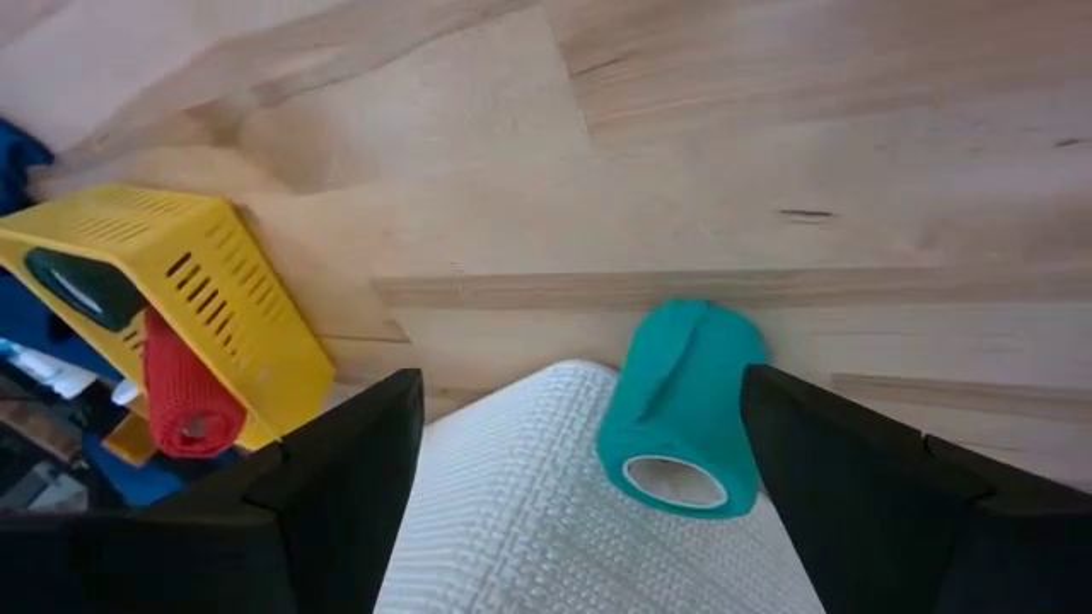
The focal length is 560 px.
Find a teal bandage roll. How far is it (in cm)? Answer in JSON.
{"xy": [683, 406], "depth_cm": 15.6}
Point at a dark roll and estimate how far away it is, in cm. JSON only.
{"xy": [77, 289], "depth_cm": 24.9}
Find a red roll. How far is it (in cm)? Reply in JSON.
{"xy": [185, 401], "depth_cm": 24.4}
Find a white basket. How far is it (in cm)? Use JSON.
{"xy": [514, 514], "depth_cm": 17.1}
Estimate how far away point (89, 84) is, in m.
0.23
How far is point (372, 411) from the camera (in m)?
0.08
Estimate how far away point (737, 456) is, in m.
0.15
